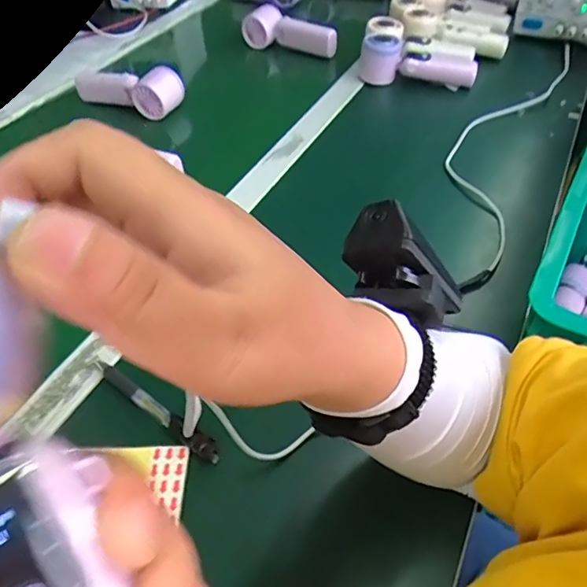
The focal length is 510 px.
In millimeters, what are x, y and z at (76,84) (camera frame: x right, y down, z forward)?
(-326, -314, 760)

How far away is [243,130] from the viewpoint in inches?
42.10

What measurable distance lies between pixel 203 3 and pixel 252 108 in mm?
275

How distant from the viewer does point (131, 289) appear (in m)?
0.110

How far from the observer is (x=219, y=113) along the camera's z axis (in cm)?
106.9

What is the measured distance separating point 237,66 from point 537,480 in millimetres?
925

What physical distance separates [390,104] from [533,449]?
66.5 centimetres

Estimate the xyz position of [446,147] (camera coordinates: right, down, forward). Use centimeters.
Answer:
(23.5, -22.4, 77.6)

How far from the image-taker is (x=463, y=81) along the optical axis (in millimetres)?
748

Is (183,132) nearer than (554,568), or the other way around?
(554,568)

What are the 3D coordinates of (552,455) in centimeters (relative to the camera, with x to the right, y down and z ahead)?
(11.6, 7.3, 22.6)

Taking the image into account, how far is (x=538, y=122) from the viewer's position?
2.260ft

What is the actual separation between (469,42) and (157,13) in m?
0.608

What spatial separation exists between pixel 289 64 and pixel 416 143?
0.292m

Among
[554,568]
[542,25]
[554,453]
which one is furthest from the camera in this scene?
[542,25]

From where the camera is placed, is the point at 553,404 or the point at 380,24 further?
the point at 380,24

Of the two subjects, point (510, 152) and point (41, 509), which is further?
point (510, 152)

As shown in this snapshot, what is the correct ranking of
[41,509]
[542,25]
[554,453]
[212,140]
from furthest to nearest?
[212,140] > [542,25] > [554,453] > [41,509]

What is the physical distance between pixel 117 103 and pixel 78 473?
2.452ft

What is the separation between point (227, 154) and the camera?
1.136m

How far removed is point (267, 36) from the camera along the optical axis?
874 mm

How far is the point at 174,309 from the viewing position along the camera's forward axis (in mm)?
118

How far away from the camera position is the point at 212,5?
3.592ft
